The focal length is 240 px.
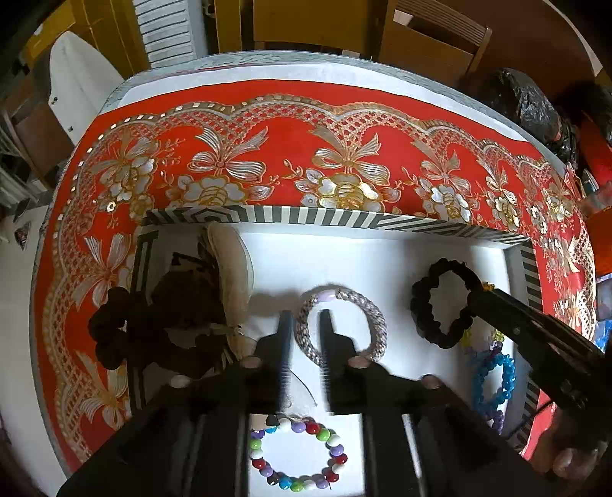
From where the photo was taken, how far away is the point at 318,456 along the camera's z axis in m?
0.120

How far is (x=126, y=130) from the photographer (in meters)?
0.181

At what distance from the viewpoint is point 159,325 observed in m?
0.102

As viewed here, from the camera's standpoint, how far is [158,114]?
0.191m

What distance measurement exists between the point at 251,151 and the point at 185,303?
0.139 meters

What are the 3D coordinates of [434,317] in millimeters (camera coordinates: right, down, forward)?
(98, 47, 157)

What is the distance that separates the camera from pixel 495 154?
0.241 metres

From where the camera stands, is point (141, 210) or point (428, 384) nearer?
point (428, 384)

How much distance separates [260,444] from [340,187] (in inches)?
7.95

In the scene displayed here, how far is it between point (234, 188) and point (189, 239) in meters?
0.054

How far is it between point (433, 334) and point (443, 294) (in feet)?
0.111

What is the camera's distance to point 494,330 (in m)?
0.160

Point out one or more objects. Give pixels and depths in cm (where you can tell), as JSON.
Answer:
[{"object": "blue bead bracelet", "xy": [493, 379]}, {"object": "cream pouch", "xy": [230, 264], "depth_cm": 11.9}, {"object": "multicoloured bead bracelet", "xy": [298, 455]}, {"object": "silver braided bracelet", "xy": [373, 317]}, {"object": "black bag", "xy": [524, 103]}, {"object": "red floral cloth", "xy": [306, 126], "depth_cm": 20.0}]

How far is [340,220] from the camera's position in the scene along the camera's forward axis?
0.144m

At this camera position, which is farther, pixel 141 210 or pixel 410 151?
pixel 410 151

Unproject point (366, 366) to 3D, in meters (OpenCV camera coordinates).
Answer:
(0.022, 0.041, 0.079)

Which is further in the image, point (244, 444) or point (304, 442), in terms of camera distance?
point (304, 442)

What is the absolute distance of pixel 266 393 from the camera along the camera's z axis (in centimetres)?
7.1
